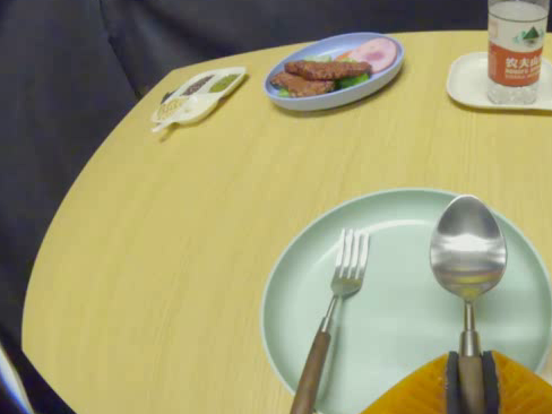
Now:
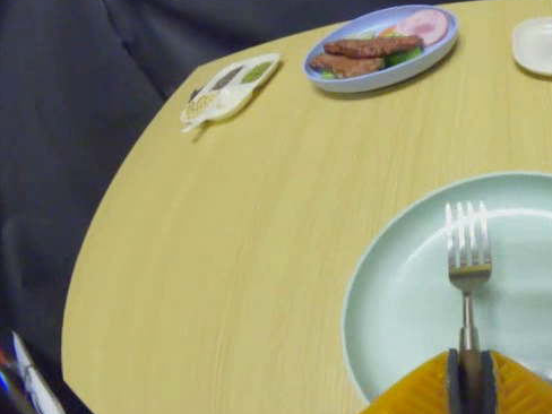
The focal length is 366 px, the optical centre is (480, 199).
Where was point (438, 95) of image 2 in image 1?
[374, 119]
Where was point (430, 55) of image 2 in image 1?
[375, 82]
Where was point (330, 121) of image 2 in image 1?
[280, 135]
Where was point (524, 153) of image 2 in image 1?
[437, 175]
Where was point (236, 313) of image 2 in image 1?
[182, 296]
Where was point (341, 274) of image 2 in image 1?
[270, 268]
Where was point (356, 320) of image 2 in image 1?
[276, 305]
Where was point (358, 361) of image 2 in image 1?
[273, 338]
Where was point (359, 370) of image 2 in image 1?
[273, 346]
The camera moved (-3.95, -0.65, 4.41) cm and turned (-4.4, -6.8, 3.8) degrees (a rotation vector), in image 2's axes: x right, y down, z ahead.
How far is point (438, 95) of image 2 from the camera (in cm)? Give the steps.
In image 1: (374, 119)
Lens distortion: too large to triangulate
Depth ≈ 37.2 cm
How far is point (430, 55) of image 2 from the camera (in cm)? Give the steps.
In image 1: (375, 82)
Lens distortion: too large to triangulate
Depth ≈ 37.3 cm
